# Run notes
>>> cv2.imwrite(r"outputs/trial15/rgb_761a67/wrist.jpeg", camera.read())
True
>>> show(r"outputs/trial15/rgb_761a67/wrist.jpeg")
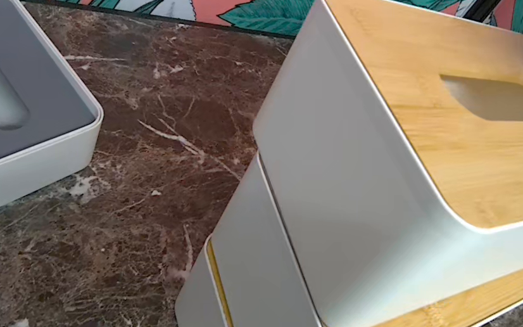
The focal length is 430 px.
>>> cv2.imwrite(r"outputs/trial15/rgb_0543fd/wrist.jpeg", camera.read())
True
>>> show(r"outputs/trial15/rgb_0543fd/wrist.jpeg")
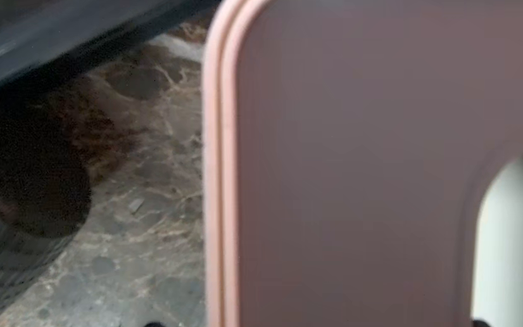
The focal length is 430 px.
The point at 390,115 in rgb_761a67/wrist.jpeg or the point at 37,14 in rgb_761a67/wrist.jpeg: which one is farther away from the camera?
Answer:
the point at 37,14 in rgb_761a67/wrist.jpeg
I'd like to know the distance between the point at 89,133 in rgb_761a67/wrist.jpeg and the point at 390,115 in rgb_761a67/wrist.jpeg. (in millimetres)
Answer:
around 296 mm
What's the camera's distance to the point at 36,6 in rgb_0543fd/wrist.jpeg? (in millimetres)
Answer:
around 83 mm
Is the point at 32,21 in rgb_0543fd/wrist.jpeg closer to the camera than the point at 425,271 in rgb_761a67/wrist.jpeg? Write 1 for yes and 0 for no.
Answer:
1
